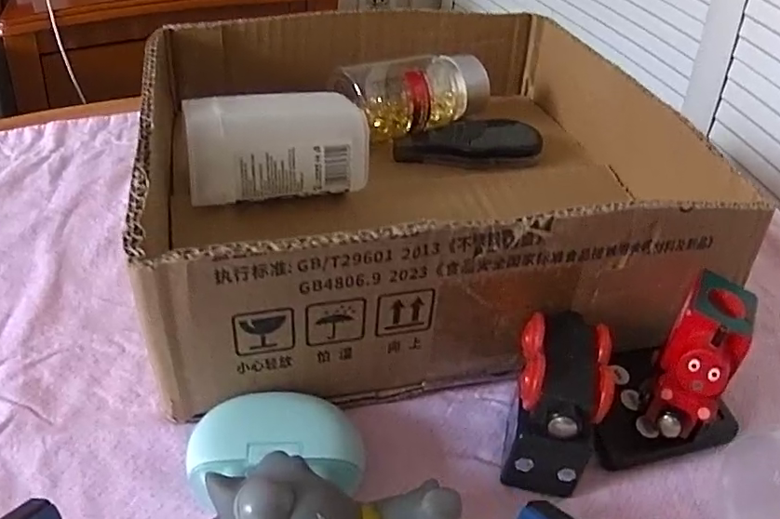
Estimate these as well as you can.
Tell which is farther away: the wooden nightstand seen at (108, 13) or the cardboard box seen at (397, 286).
The wooden nightstand is farther.
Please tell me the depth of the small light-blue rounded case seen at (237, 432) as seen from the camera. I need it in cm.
Around 22.8cm.
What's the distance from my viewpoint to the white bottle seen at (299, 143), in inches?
Somewhere near 11.9in.
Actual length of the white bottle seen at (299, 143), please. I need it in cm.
I'd guess 8.2cm.
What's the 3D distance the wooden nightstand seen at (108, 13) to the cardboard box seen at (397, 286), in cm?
78.3cm
